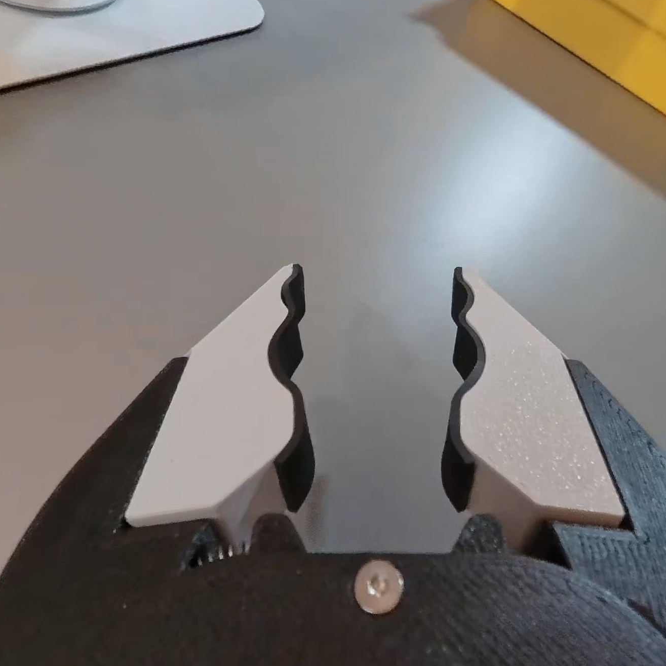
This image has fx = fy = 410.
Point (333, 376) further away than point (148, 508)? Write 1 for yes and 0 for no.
1
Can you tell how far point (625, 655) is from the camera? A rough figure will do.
approximately 4cm
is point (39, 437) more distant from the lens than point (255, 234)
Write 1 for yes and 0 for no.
0
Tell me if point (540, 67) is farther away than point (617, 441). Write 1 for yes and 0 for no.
1
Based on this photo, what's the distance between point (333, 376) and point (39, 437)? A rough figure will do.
approximately 10cm
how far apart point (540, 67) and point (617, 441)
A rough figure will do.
approximately 42cm
